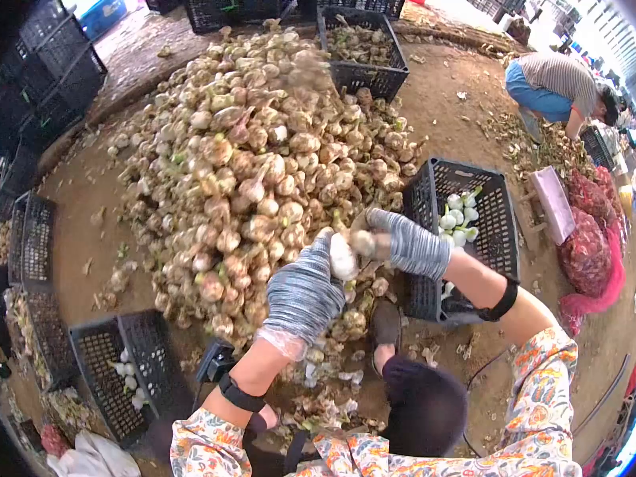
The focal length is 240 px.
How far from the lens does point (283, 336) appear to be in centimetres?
24.2

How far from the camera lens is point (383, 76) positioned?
2.308 feet

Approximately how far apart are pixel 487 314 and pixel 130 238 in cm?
105.0

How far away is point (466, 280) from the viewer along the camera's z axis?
0.249 meters

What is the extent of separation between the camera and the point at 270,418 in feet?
1.858

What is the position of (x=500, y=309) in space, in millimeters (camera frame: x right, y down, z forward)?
(233, 91, 237)

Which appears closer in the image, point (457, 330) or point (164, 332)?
point (164, 332)

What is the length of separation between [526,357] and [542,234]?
0.947 m

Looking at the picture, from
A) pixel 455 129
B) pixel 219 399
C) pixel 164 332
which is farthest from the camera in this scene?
pixel 455 129

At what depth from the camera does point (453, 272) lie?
25.2 cm

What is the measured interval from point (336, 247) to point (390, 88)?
79.5 centimetres

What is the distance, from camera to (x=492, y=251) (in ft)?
2.109

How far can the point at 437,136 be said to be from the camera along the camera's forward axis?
0.885m

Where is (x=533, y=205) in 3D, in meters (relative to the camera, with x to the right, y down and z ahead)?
(1.019, -0.162, 0.811)

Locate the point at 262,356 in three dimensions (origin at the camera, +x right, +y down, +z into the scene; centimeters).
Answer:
(-6.5, 13.6, 25.4)

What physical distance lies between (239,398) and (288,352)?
0.091 m

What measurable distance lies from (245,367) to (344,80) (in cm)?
84.5

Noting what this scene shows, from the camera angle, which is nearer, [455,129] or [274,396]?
[274,396]

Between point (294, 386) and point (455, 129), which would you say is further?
point (455, 129)

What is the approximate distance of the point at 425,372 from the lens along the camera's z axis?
36.0 cm

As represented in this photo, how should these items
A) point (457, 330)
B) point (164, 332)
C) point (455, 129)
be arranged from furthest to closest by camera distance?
point (455, 129)
point (457, 330)
point (164, 332)

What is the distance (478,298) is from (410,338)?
52.2 centimetres

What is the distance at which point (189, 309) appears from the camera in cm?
65.7
